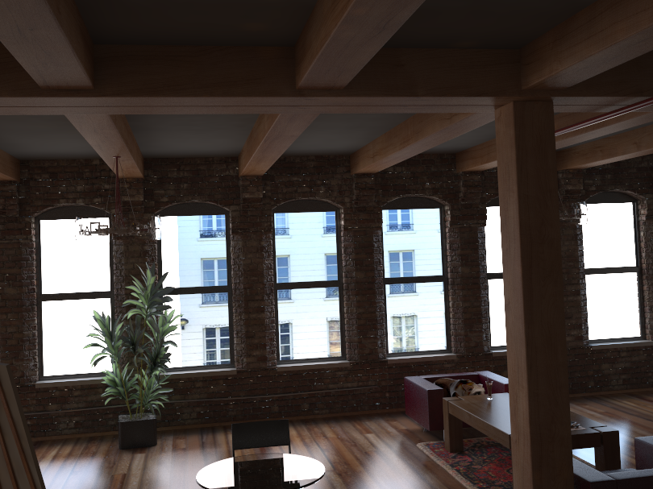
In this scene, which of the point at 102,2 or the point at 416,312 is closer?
the point at 102,2

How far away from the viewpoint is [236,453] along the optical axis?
7739 mm

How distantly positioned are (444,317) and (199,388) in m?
3.40

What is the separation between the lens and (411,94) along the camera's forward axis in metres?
4.45

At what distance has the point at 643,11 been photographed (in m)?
3.35

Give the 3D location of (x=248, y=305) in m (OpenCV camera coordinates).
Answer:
(-0.99, 0.78, 9.13)

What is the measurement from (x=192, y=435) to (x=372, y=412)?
2347 mm

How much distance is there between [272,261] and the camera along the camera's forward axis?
368 inches

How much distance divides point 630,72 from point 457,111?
1.15 meters

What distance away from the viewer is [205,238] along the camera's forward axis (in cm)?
923

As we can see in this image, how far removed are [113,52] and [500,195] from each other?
106 inches

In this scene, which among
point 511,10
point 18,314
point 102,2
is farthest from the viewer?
point 18,314

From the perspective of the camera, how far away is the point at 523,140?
4.72 metres

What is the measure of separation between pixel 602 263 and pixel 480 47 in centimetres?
669

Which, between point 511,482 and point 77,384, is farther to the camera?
point 77,384

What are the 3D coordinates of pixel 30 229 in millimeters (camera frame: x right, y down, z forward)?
(-3593, -186, 8598)

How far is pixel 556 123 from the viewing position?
702 centimetres

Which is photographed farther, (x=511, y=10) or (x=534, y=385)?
(x=534, y=385)

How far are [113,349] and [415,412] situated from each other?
3.55 meters

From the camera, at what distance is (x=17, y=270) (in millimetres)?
8591

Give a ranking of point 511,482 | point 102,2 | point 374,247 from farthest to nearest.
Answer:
point 374,247 > point 511,482 > point 102,2

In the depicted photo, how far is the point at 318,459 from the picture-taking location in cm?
742

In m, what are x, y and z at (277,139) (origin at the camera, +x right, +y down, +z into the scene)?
(-0.42, -0.91, 6.18)
